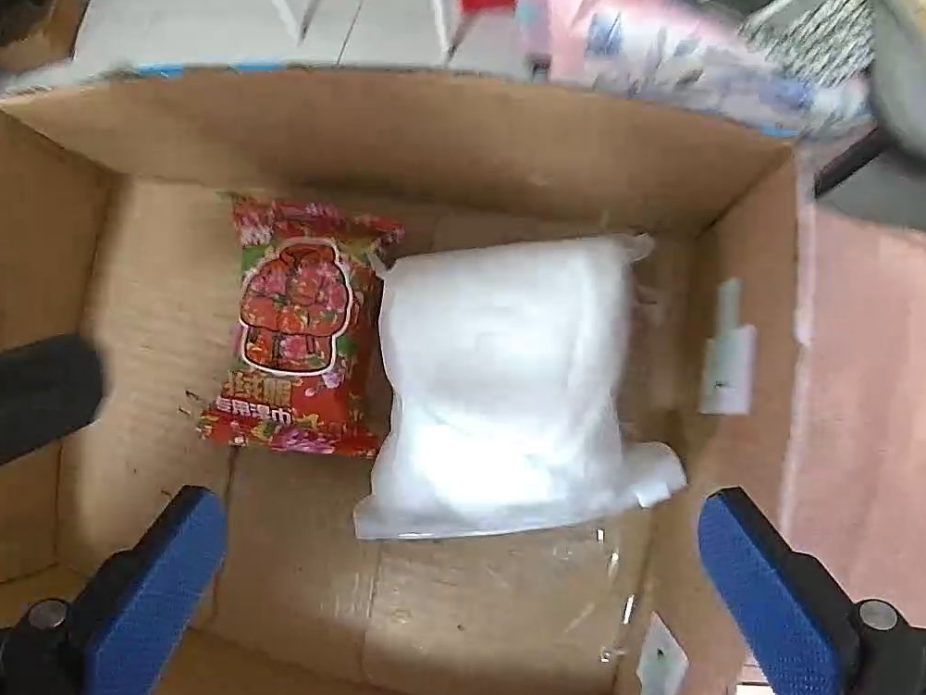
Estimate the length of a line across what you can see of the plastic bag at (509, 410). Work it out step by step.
Physical span ~ 10.7 cm
Edge pixels: (493, 246), (522, 531)
Span in the image = sqrt((522 - 493)**2 + (531 - 246)**2) = 286 px
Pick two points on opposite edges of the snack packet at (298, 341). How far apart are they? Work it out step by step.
Physical span ~ 10.8 cm
Edge pixels: (287, 451), (314, 204)
Span in the image = sqrt((314 - 287)**2 + (451 - 204)**2) = 248 px
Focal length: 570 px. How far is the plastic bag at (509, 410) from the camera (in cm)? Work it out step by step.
Depth = focal length * physical span / span in the image = 570 * 10.7 / 286 = 21.3 cm
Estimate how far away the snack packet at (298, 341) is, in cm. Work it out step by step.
Depth = focal length * physical span / span in the image = 570 * 10.8 / 248 = 24.8 cm
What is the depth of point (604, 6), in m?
0.66
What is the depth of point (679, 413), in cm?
23.3
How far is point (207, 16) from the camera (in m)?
1.16
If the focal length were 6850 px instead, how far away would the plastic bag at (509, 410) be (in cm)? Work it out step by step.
Depth = focal length * physical span / span in the image = 6850 * 10.7 / 286 = 256.3 cm
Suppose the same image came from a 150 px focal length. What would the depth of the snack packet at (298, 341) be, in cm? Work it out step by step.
Depth = focal length * physical span / span in the image = 150 * 10.8 / 248 = 6.5 cm
